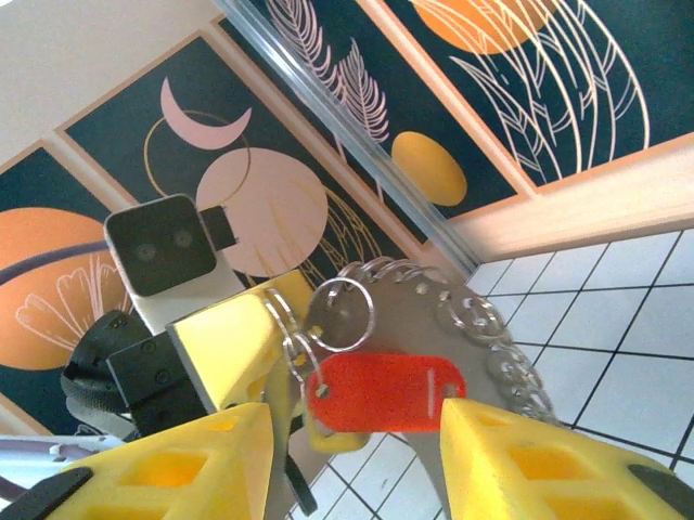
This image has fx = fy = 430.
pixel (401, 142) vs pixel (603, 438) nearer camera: pixel (603, 438)
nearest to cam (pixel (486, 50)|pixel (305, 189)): pixel (486, 50)
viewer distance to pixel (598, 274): 59.3 centimeters
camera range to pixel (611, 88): 49.5 centimeters
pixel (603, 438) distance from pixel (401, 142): 60.2 centimeters
